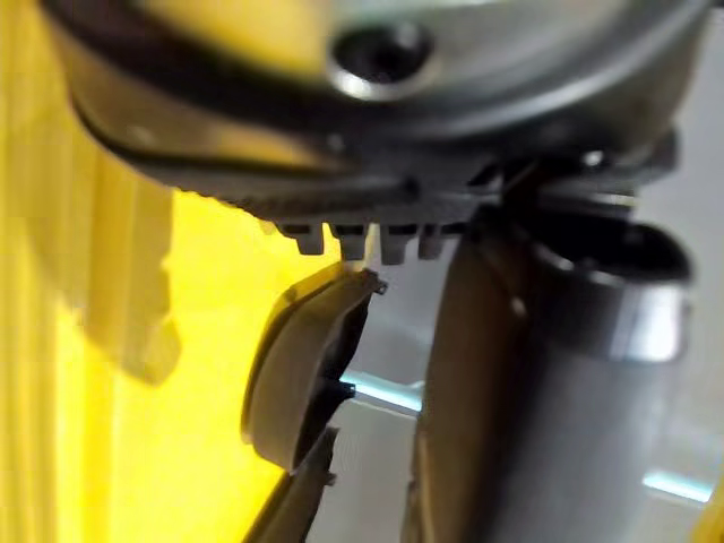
Question: is the camera less than 4.5 cm away from the point at x=74, y=160
A: Yes
B: No
Answer: B

Question: is the camera less than 20 cm away from the housing @ x=304, y=368
A: Yes
B: No
Answer: B

Question: is the camera less than 20 cm away from the point at x=341, y=203
A: No
B: Yes
Answer: B

Question: is the camera less than 30 cm away from the point at x=109, y=387
A: Yes
B: No
Answer: A

